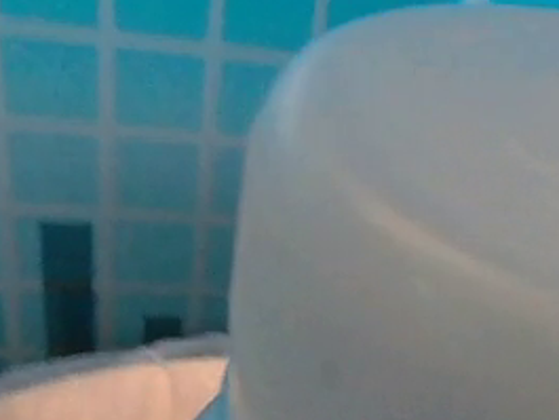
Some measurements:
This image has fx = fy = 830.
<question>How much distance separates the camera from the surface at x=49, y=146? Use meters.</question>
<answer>0.335 m</answer>
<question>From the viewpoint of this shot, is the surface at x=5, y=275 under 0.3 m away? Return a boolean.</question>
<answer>false</answer>
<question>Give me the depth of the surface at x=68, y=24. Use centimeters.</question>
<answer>31.6 cm</answer>
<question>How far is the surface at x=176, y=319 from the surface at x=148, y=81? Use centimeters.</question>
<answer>10.8 cm</answer>
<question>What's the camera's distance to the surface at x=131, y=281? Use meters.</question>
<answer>0.366 m</answer>
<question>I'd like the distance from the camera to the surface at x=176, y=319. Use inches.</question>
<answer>14.9 in</answer>
